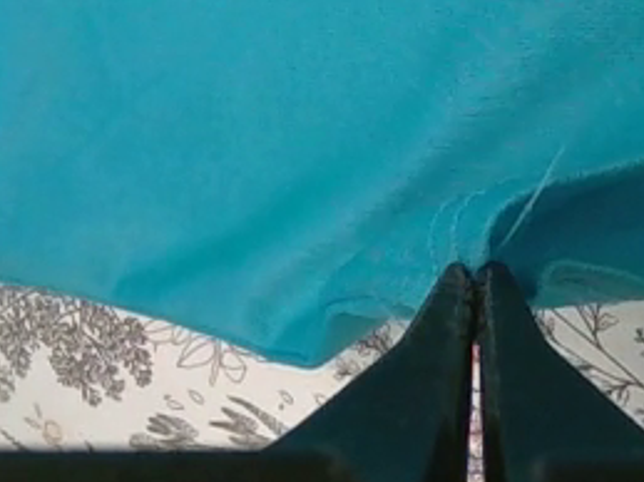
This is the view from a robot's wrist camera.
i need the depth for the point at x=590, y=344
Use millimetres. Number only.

219

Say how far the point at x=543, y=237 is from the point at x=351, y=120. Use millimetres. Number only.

71

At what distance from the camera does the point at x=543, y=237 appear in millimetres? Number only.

177

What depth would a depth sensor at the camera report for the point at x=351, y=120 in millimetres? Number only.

232

